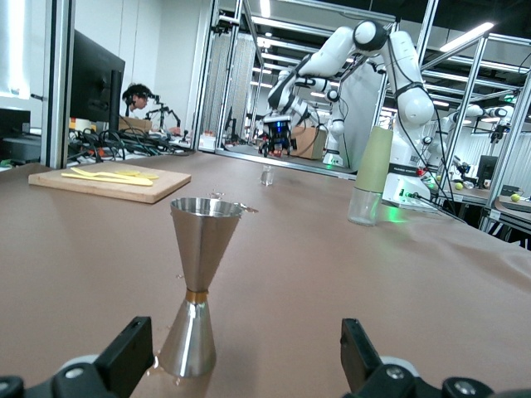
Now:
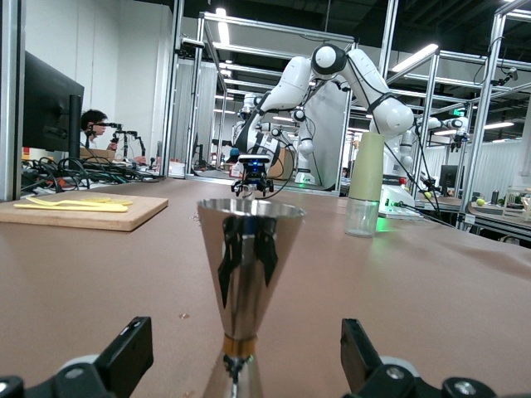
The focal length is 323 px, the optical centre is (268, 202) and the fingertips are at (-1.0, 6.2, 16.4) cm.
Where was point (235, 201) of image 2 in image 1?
[199, 201]
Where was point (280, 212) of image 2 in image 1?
[228, 211]
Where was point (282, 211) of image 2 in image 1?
[229, 209]
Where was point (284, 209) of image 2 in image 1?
[231, 208]
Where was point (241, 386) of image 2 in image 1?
[194, 322]
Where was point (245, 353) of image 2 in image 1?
[199, 301]
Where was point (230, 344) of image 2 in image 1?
[190, 294]
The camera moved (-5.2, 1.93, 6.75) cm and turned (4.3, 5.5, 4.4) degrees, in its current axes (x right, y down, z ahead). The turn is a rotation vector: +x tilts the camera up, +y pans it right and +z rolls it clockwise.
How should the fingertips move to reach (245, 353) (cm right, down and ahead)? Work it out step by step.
In image 1: (199, 301)
Lens distortion: small
With the camera's turn undone = (199, 301) rotated by (-4.3, -5.5, -4.4) degrees = (173, 338)
Parallax in x = 173 - 245 = -72 px
Pixels from centre = 173 - 268 = -95 px
Depth = (focal length * move right - pixels from centre * move ahead) / parallax = (323 * (-5.2) - (-95) * 6.75) / (-72) = (-1679.6 - (-641.25)) / (-72) = -1038.35 / (-72) = 14.4 cm
Right of the camera = (x - centre x) * depth / focal length = (245 - 268) * 14.4 / 323 = -1.0 cm
Down from the camera = (y - centre y) * depth / focal length = (353 - 202) * 14.4 / 323 = 6.7 cm
Offset = (right, down, depth) - fingertips = (-1.0, 6.7, 14.4) - (-1.0, 6.2, 16.4) = (0.0, 0.5, -2.0) cm
Is that point where the fingertips would close? yes
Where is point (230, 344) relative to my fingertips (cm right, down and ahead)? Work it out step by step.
In image 1: (190, 294)
Lens distortion: small
With the camera's turn undone = (190, 294) rotated by (-4.3, -5.5, -4.4) degrees = (163, 331)
Parallax in x = 163 - 230 = -67 px
Pixels from centre = 163 - 268 = -105 px
Depth = (focal length * move right - pixels from centre * move ahead) / parallax = (323 * (-5.2) - (-105) * 6.75) / (-67) = (-1679.6 - (-708.75)) / (-67) = -970.85 / (-67) = 14.5 cm
Right of the camera = (x - centre x) * depth / focal length = (230 - 268) * 14.5 / 323 = -1.7 cm
Down from the camera = (y - centre y) * depth / focal length = (344 - 202) * 14.5 / 323 = 6.4 cm
Offset = (right, down, depth) - fingertips = (-1.7, 6.4, 14.5) - (-1.0, 6.2, 16.4) = (-0.7, 0.2, -1.9) cm
Is that point where the fingertips would close? yes
